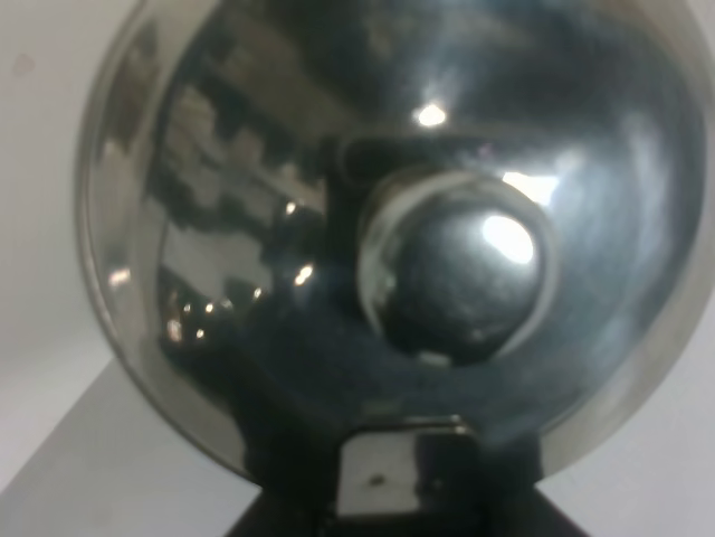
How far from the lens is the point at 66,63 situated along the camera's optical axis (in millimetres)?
170

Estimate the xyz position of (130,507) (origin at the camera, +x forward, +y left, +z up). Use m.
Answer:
(0.317, 0.105, -0.109)

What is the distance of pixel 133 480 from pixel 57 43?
8.63 inches

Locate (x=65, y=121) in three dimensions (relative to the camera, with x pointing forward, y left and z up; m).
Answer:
(0.182, 0.078, 0.040)

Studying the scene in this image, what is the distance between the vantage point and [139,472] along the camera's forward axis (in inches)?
12.49

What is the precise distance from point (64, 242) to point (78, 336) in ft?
0.158

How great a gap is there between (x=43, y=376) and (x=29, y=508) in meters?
0.084

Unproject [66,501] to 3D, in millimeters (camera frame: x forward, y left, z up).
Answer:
(309, 132, -104)

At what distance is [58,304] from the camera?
0.742 ft

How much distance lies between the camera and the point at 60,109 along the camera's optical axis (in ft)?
0.582

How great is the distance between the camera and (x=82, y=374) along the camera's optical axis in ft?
0.865

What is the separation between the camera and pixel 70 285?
0.225 m

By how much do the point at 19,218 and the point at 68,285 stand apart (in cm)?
4.1

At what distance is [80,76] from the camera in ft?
0.583

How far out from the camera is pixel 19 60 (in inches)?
6.21

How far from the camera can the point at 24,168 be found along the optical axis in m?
0.179
